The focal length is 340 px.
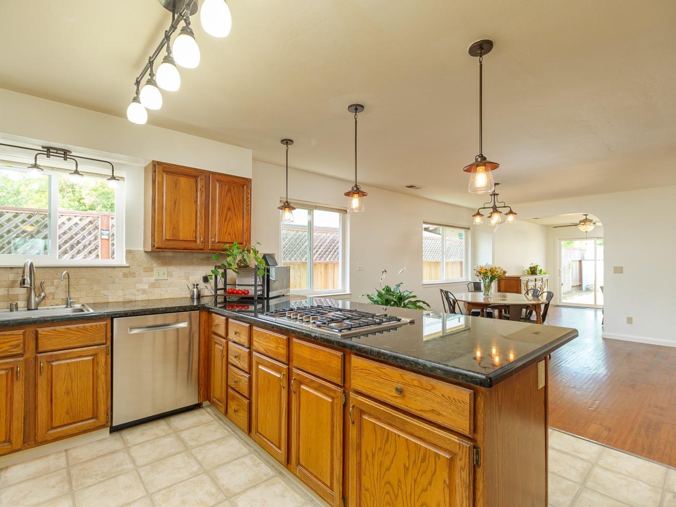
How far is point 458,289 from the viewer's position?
23.4 feet

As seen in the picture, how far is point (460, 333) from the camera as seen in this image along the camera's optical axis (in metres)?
1.67

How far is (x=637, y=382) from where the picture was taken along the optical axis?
11.9 ft

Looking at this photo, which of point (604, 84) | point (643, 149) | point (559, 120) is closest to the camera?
point (604, 84)

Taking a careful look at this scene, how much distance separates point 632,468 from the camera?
213cm

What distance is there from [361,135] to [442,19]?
1561mm

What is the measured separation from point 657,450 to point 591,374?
5.61 ft

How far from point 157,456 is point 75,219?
2038 mm

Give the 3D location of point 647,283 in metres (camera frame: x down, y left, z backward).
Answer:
(0.47, -4.76, -5.36)

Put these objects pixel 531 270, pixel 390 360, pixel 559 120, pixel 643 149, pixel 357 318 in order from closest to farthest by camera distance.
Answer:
pixel 390 360 → pixel 357 318 → pixel 559 120 → pixel 643 149 → pixel 531 270

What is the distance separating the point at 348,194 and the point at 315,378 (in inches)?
58.6

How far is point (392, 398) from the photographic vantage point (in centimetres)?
136

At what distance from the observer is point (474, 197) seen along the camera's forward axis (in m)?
6.44

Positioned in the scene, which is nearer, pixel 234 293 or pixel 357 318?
pixel 357 318

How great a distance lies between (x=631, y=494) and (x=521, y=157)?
3.09m

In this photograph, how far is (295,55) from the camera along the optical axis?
78.5 inches

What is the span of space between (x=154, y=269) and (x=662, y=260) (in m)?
6.87

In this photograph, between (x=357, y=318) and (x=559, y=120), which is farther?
(x=559, y=120)

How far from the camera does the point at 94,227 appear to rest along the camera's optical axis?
2986 millimetres

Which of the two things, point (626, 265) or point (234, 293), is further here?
point (626, 265)

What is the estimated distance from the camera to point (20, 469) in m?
2.08

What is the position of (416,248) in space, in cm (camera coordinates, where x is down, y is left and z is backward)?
(-8, -140, -617)

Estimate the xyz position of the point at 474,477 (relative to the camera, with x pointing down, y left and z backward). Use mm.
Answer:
(733, -445, -1129)
